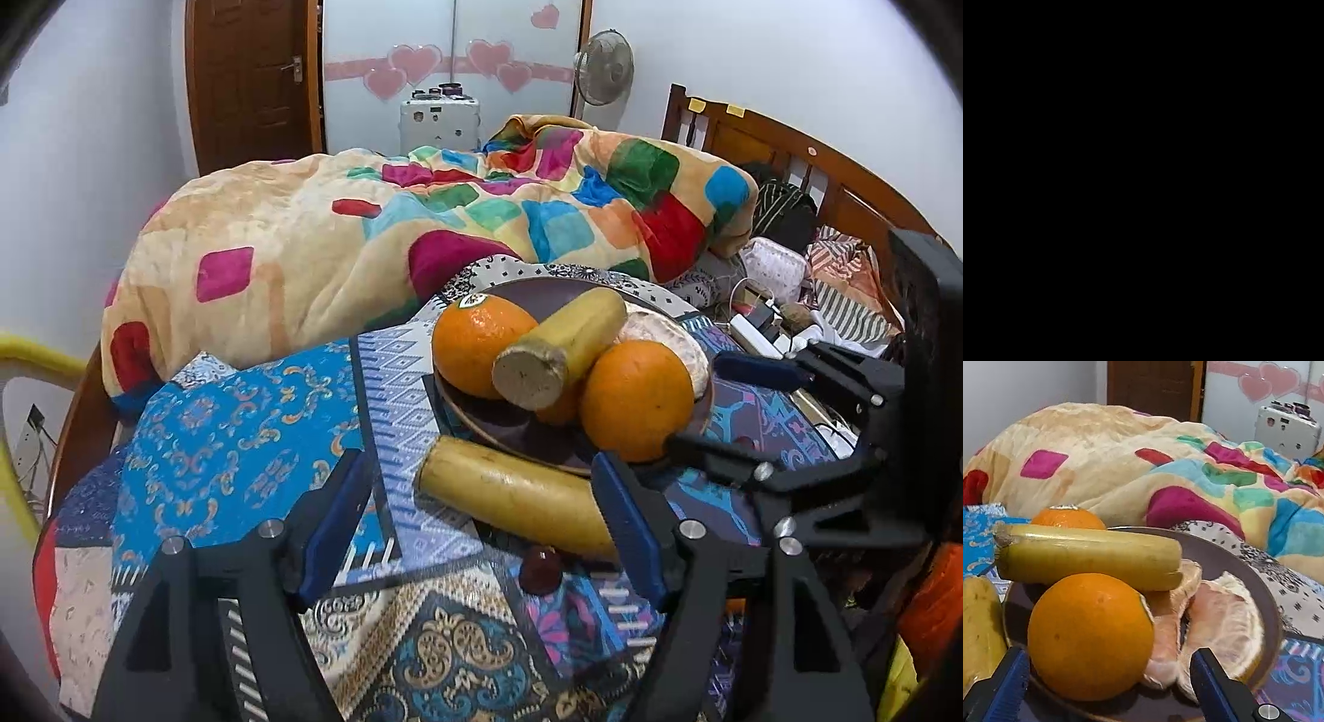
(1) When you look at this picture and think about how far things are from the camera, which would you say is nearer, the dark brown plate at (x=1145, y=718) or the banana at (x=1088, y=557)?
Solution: I'd say the dark brown plate.
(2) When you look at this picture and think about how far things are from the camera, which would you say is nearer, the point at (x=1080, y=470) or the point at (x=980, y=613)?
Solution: I'd say the point at (x=980, y=613).
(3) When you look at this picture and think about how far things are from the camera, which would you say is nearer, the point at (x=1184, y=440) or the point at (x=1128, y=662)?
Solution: I'd say the point at (x=1128, y=662).
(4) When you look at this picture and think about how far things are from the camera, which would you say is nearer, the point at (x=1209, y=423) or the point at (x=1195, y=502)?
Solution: I'd say the point at (x=1195, y=502).
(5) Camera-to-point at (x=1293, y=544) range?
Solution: I'd say 440 millimeters.
